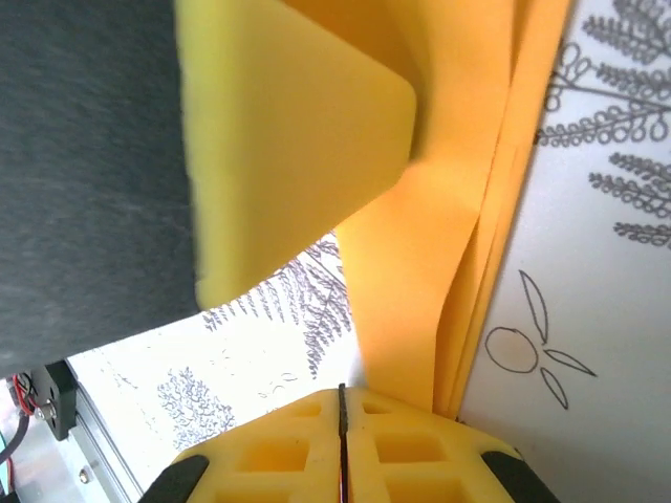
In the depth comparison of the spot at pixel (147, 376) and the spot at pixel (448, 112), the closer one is the spot at pixel (448, 112).
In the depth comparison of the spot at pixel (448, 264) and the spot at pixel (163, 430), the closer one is the spot at pixel (448, 264).
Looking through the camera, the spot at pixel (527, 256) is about 2.4in away.
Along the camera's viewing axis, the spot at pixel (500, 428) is 2.8in out.
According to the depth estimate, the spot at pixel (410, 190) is 2.7in from the camera.
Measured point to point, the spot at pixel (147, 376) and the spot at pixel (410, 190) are 6.0in apart.
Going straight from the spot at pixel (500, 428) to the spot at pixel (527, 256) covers 1.3in.
